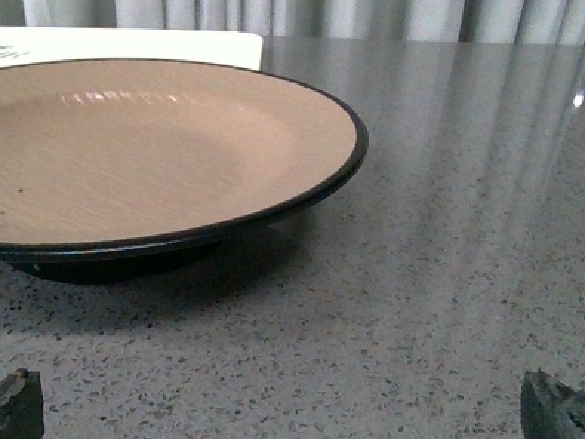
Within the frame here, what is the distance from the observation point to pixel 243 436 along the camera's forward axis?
16.3cm

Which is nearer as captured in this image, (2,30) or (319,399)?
(319,399)

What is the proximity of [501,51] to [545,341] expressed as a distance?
52.5 centimetres

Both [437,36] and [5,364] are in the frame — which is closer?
[5,364]

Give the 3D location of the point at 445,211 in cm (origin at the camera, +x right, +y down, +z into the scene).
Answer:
(7.5, -0.4, 30.7)

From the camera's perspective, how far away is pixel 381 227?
0.29 metres

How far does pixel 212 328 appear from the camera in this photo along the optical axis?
0.678ft

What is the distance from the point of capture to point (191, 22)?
70.6 cm

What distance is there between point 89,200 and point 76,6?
0.53 m

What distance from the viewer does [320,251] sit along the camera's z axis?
0.26 meters

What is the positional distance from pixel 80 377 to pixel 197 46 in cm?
48.2

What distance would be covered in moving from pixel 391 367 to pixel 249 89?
18.4 centimetres

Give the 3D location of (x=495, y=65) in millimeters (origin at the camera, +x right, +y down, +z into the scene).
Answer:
(196, -149, 612)

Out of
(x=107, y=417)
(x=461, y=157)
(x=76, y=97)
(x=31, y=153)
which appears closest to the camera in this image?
(x=107, y=417)

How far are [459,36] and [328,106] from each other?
0.51m

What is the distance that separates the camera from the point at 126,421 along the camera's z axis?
0.538 feet

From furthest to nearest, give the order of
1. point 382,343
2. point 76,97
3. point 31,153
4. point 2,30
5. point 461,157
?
1. point 2,30
2. point 461,157
3. point 76,97
4. point 31,153
5. point 382,343

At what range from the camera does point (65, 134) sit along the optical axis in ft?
1.01

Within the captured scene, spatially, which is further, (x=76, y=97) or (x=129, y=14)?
(x=129, y=14)

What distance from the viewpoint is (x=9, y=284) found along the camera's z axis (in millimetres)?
221

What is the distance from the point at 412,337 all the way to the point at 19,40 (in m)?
0.57

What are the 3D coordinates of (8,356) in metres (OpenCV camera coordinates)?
(-0.095, 0.046, 0.185)

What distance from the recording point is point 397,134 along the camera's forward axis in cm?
41.1
